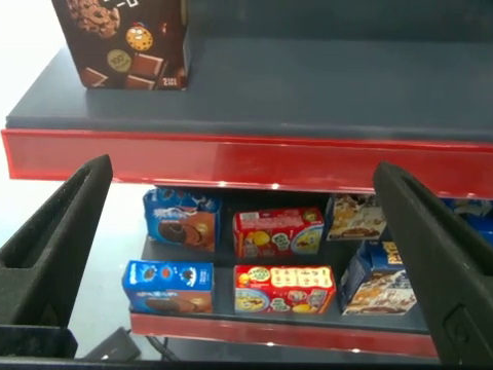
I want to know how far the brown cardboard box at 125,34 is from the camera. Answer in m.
Somewhere near 0.241 m.
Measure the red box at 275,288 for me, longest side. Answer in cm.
Estimated 14.6 cm.
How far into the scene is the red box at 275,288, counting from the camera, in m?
0.490 m.
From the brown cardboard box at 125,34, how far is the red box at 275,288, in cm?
~38.9 cm
